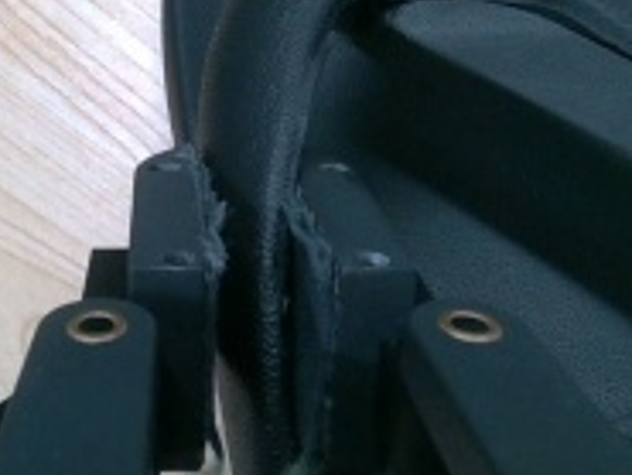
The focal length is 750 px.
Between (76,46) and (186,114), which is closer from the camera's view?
(186,114)

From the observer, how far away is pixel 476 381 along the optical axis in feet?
0.223

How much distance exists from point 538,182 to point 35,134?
11.9 cm

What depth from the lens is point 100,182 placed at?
0.171 meters

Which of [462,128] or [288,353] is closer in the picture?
[288,353]

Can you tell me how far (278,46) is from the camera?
3.86 inches

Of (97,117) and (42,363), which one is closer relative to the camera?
(42,363)

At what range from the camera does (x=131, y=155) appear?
6.77 inches

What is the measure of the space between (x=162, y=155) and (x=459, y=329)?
46 millimetres

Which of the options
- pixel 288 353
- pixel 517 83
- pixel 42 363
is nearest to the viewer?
pixel 42 363

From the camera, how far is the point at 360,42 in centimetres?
14.4

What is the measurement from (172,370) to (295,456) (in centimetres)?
2.0

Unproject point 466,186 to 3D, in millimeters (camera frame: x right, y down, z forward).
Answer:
(25, -9, 134)

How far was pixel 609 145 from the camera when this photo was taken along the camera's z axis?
0.402 feet

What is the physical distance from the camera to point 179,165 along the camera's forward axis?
0.095 m

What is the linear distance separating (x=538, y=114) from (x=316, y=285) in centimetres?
6.6

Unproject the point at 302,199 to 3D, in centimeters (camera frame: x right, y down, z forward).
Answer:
(-0.2, -0.5, 9.2)

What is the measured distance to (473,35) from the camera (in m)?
0.139

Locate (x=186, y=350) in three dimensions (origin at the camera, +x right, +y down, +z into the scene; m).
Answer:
(-0.014, 0.012, 0.077)

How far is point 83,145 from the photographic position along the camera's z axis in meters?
0.175

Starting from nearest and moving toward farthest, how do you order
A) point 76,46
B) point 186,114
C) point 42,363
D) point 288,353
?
point 42,363, point 288,353, point 186,114, point 76,46

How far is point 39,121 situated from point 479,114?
108mm
